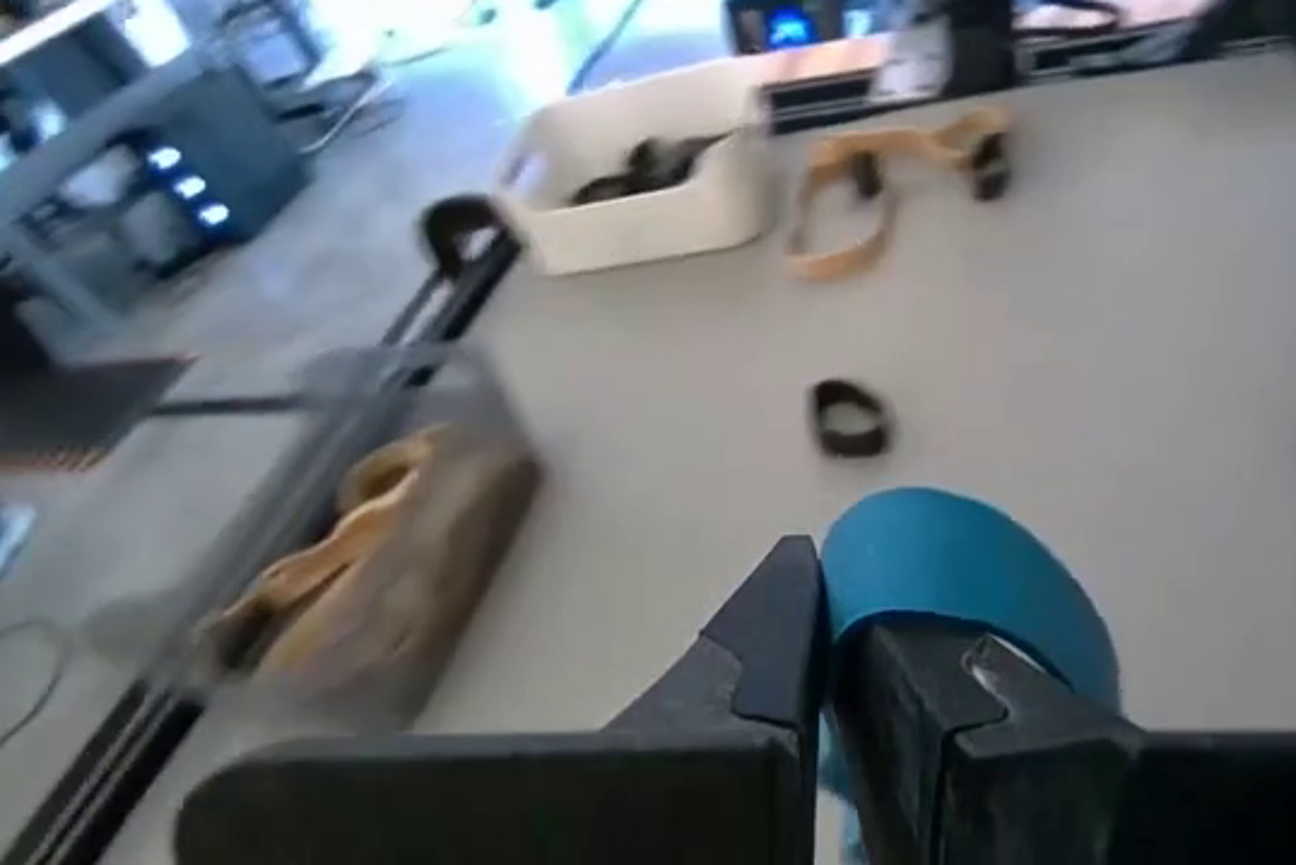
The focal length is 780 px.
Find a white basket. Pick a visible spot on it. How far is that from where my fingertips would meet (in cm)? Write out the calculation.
Where the fingertips would meet: pixel (821, 577), depth: about 11.0 cm
White basket: pixel (702, 215), depth: about 53.5 cm
Ahead = object depth - fingertip depth = 53.5 - 11.0 = 42.5 cm
Right of the fingertips: about -4.2 cm
Down from the fingertips: about -17.4 cm
Distance = sqrt(ahead^2 + right^2 + down^2) = sqrt(42.5^2 + (-4.2)^2 + (-17.4)^2) = 46.1 cm
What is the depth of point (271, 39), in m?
3.57
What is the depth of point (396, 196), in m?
2.92
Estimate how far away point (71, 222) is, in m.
2.72
